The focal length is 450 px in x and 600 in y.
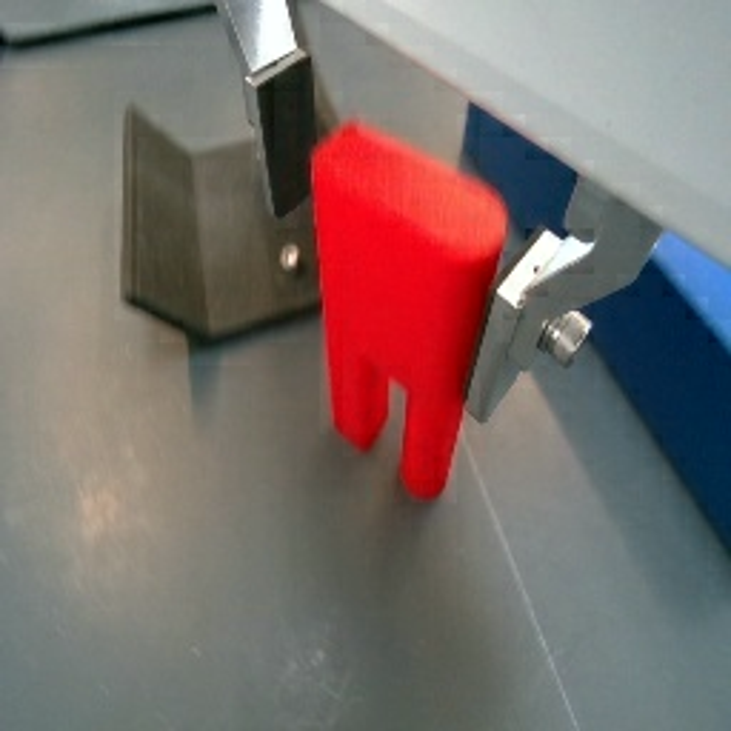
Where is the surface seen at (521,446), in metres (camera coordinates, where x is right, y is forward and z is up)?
(0.071, 0.191, -0.026)

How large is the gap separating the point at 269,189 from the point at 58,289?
0.161m

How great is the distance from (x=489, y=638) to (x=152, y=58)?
391 mm

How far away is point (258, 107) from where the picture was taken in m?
0.133

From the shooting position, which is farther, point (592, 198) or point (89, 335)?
point (89, 335)

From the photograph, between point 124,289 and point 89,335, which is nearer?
point 124,289

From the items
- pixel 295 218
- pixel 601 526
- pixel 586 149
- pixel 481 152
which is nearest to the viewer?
pixel 586 149

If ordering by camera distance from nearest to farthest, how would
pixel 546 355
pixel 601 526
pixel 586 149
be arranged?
1. pixel 586 149
2. pixel 601 526
3. pixel 546 355

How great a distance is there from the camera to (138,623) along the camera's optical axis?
162mm

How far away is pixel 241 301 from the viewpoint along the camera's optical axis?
0.224 m

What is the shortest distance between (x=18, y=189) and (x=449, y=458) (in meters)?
0.298

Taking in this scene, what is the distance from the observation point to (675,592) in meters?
0.163

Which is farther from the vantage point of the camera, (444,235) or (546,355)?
(546,355)

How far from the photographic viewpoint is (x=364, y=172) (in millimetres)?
115

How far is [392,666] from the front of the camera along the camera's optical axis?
154 millimetres

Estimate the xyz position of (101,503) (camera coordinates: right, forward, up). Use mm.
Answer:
(-106, 184, -43)

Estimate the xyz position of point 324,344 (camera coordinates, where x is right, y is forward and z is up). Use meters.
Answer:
(-0.016, 0.219, 0.008)

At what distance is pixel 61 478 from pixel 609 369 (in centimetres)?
24.9

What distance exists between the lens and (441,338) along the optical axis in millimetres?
121

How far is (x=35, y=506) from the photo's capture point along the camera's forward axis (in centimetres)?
18.4

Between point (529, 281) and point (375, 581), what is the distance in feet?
0.336

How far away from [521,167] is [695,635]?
176 mm

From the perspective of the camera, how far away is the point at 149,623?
162 mm
